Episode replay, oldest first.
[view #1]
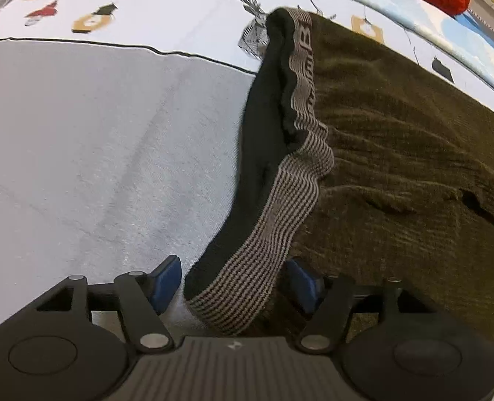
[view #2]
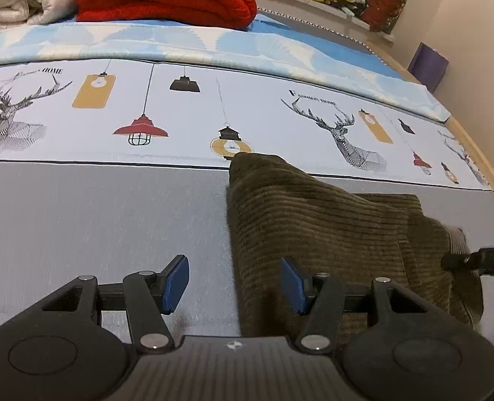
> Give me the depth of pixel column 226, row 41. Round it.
68 cm
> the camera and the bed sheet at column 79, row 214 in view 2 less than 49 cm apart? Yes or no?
yes
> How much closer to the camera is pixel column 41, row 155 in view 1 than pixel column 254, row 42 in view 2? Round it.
53 cm
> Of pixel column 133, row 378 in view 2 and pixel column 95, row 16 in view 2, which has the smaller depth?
pixel column 133, row 378 in view 2
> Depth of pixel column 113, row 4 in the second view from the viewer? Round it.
59 cm
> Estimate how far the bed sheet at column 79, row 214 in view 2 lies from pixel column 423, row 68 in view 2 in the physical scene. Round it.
165 cm
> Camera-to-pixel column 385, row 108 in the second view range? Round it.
72 cm
